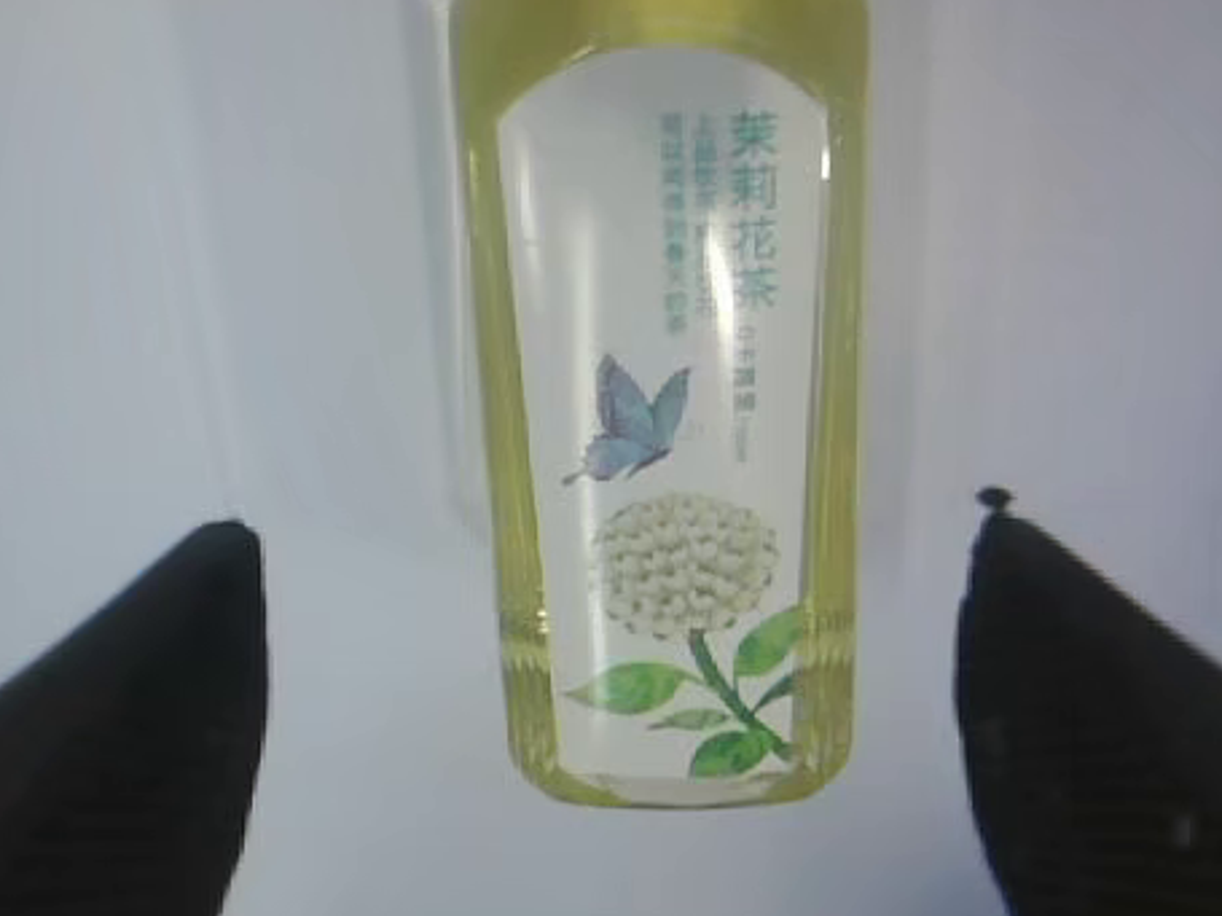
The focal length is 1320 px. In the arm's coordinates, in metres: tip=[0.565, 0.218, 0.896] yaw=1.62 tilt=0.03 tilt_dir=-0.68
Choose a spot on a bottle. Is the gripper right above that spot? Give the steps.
Bottle: pixel (656, 17)
Going straight down, the gripper lands at: (617, 319)
Gap right in the picture ~ 0.005 m
Gap up in the picture ~ 0.041 m
Picture right, in the arm's axes = (cos(yaw), sin(yaw)) = (cos(1.62), sin(1.62)) = (-0.049, 0.999)
Picture up, in the arm's axes = (-sin(yaw), cos(yaw)) = (-0.999, -0.049)
Move = gap right * picture right + gap up * picture up = 0.005 * (-0.049, 0.999) + 0.041 * (-0.999, -0.049) = (-0.041, 0.003) m
New position = tip + move = (0.565, 0.218) + (-0.041, 0.003) = (0.524, 0.221) m
Distance to move = sqrt((-0.041)**2 + 0.003**2) = 0.041 m
Lined up (within 0.02 m)? 0.041 >= 0.02, so no
